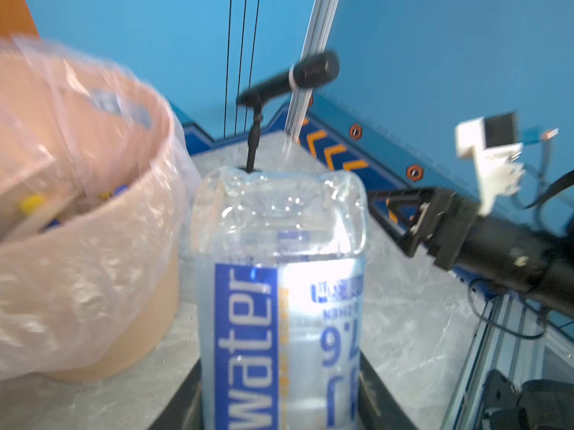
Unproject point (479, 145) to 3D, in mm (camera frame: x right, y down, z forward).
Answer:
(185, -63, 235)

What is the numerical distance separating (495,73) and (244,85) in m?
0.542

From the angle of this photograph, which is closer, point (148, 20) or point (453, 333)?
point (148, 20)

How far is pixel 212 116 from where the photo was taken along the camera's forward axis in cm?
61.9

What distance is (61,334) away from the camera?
0.116 m

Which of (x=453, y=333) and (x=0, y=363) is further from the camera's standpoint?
(x=453, y=333)

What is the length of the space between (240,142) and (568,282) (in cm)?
70.0

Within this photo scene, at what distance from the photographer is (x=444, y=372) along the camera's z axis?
428 millimetres

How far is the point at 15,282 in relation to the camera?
0.353ft

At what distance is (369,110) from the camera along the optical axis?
2.161 feet

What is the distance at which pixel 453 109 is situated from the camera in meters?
0.532

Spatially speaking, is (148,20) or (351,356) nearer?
(351,356)

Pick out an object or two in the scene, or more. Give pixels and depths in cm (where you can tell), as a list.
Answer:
- bottle [282,297]
- thin bag liner [57,279]: 11.4 cm

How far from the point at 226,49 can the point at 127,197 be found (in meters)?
0.516

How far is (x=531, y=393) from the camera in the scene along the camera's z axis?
12.84 inches

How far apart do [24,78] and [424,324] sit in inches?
26.11

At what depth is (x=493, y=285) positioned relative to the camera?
23.4 centimetres

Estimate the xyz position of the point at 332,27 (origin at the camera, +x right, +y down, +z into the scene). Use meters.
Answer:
(0.123, -0.475, 0.647)
